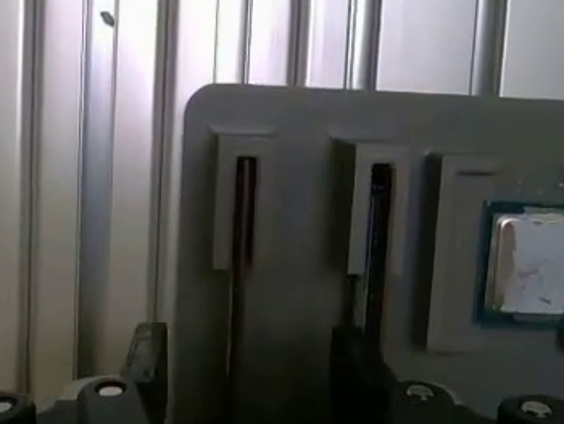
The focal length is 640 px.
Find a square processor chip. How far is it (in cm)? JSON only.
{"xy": [542, 249], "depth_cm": 18.1}
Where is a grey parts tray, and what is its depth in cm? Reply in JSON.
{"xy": [276, 218], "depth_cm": 18.8}
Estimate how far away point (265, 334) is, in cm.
19.2
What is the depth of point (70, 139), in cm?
19.3
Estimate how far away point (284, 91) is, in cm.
18.7
